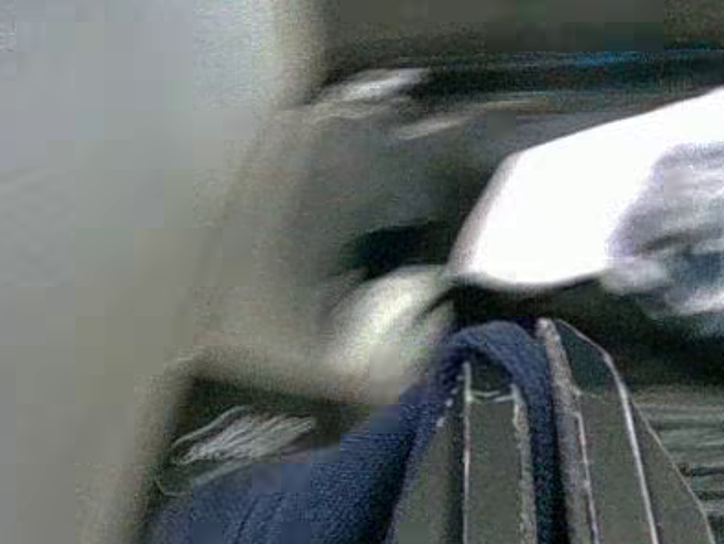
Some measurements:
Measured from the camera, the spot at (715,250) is 367 mm away.
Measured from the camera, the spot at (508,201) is 504 mm away.
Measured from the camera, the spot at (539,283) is 448 mm away.
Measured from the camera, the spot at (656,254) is 391 mm away.
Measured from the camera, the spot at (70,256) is 548 mm away.
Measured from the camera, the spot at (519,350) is 89 mm away.
